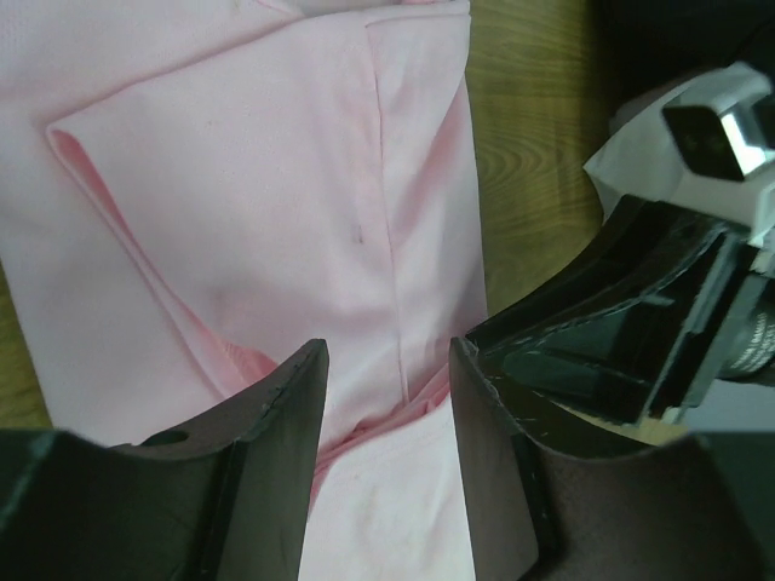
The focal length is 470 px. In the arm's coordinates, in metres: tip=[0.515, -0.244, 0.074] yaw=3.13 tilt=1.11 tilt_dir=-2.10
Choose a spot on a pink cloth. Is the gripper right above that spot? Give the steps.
Pink cloth: at (270, 154)
Spot straight below the gripper: (293, 333)
Offset right in the picture ≈ -0.009 m
Offset up in the picture ≈ 0.069 m
Picture right, in the arm's axes = (cos(yaw), sin(yaw)) = (cos(3.13), sin(3.13)) = (-1.000, 0.012)
Picture up, in the arm's axes = (-sin(yaw), cos(yaw)) = (-0.012, -1.000)
Move = offset right × picture right + offset up × picture up = -0.009 × (-1.000, 0.012) + 0.069 × (-0.012, -1.000) = (0.008, -0.069) m
Target = tip + move = (0.515, -0.244) + (0.008, -0.069) = (0.523, -0.313) m
Distance to move = √(0.008² + (-0.069)²) = 0.069 m
Lined up (within 0.02 m)? 0.069 ≥ 0.02, so no
